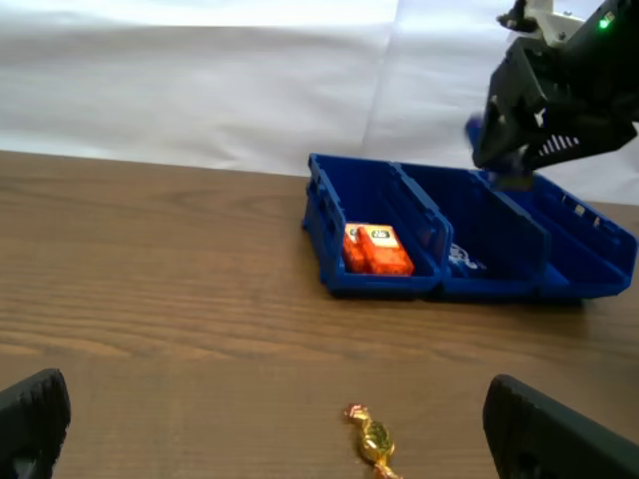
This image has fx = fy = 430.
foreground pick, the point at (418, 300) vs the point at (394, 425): The point at (394, 425).
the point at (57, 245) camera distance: 38 cm.
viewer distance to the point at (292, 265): 43 cm.
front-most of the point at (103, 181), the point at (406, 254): The point at (406, 254).
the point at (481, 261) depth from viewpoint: 48 cm.
